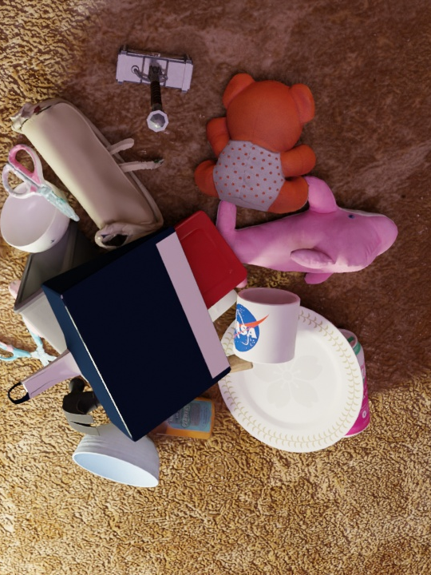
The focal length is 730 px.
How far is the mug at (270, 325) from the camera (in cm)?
109.9
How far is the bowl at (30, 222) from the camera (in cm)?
104.7
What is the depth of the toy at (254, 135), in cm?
99.3
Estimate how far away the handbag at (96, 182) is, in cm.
97.7
